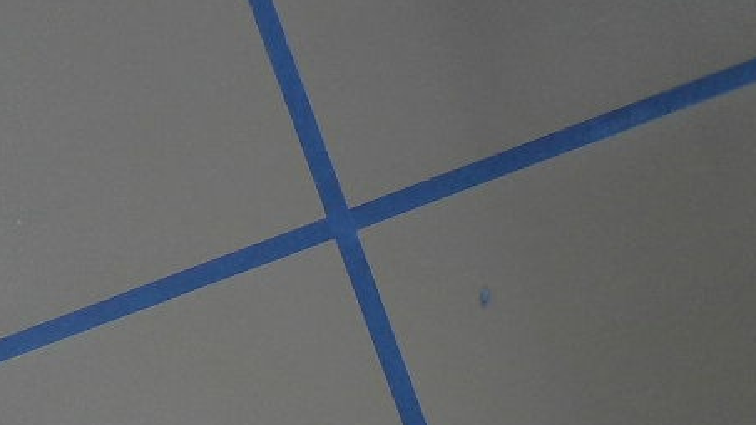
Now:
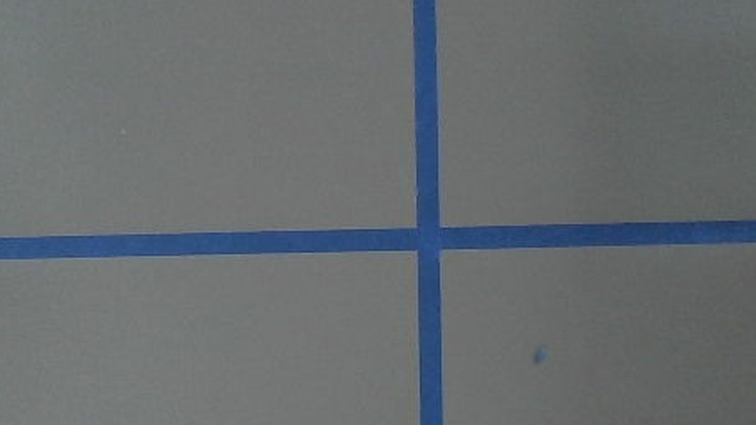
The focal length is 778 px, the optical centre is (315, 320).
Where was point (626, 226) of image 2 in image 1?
[525, 147]
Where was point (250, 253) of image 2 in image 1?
[178, 295]
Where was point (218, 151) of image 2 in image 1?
[114, 209]
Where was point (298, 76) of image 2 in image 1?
[165, 111]
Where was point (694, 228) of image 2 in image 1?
[591, 126]
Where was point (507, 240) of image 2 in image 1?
[416, 198]
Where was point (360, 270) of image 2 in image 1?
[287, 275]
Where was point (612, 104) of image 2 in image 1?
[472, 35]
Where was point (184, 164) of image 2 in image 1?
[87, 232]
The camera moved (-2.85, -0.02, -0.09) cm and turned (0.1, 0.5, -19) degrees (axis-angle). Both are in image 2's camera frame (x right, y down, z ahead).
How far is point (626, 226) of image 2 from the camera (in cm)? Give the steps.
Same point in image 1: (525, 147)
Lens distortion: small
Corrected for the turn = (525, 147) rotated by (-0.1, -0.5, 19) degrees = (562, 225)
Parallax in x = 562 - 626 = -64 px
Pixels from centre = 562 - 315 = 247 px
Depth = (focal length × move right - pixels from centre × move ahead) / parallax = (778 × (-2.85) - 247 × (-0.09)) / (-64) = (-2217.3 - (-22.23)) / (-64) = -2195.07 / (-64) = 34.3 cm
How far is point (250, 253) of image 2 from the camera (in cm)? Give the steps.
Same point in image 1: (178, 295)
Lens distortion: small
Corrected for the turn = (178, 295) rotated by (-0.1, -0.5, 19) degrees = (187, 252)
Parallax in x = 187 - 250 = -63 px
Pixels from centre = 187 - 315 = -128 px
Depth = (focal length × move right - pixels from centre × move ahead) / parallax = (778 × (-2.85) - (-128) × (-0.09)) / (-63) = (-2217.3 - 11.52) / (-63) = -2228.82 / (-63) = 35.4 cm
